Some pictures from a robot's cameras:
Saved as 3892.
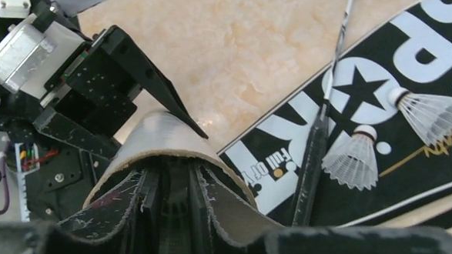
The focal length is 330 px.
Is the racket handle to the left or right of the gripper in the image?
right
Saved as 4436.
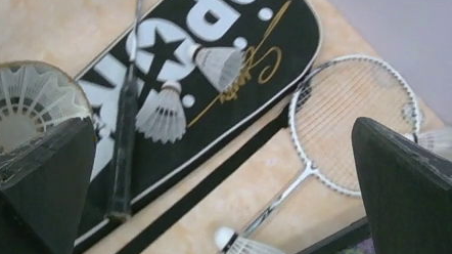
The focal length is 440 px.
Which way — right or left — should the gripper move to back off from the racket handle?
right
